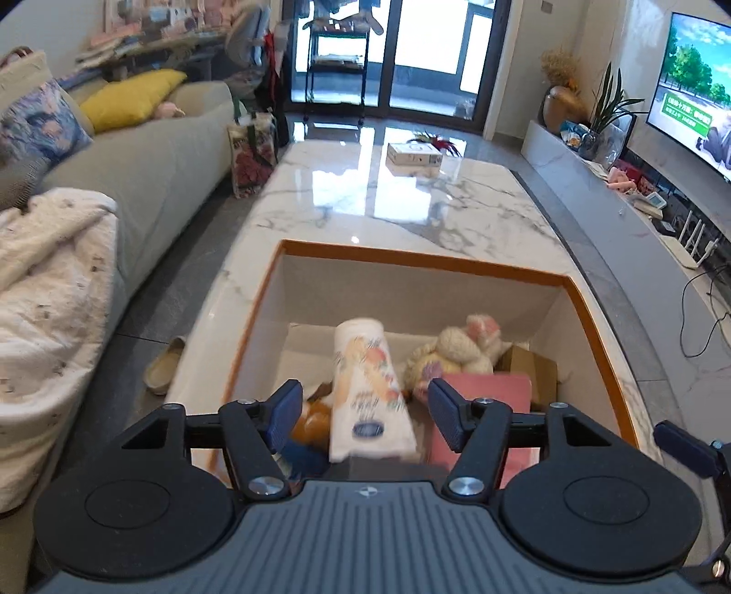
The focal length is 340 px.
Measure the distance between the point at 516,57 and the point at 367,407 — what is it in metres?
2.81

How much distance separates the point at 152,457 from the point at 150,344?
900 mm

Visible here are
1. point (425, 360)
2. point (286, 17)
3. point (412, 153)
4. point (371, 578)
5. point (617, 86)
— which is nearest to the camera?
point (371, 578)

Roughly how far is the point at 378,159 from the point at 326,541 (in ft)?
2.61

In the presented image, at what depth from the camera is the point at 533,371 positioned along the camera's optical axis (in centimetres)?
30.3

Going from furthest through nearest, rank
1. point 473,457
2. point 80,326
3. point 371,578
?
point 80,326
point 473,457
point 371,578

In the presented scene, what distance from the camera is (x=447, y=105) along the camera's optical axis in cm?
256.8

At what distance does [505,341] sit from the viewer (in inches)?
14.98

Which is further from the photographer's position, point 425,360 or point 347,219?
point 347,219

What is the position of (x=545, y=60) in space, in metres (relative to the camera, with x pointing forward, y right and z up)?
(1.679, 1.249, 1.717)

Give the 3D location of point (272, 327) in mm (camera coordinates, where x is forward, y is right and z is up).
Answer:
(296, -84, -20)

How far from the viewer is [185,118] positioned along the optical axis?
0.98 metres

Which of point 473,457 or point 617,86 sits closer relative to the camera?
point 473,457

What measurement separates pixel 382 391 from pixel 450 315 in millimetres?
151

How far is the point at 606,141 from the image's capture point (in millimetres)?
1474

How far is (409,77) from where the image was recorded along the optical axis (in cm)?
237.7

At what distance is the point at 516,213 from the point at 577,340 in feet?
1.44

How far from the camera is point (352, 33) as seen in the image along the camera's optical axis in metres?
1.77

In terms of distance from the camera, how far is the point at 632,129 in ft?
4.29

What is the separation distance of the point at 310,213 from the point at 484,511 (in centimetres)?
55.0

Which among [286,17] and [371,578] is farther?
[286,17]

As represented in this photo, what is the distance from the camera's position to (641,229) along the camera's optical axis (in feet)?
3.54

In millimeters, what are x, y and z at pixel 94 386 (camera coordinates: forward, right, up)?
(657, -708, -210)
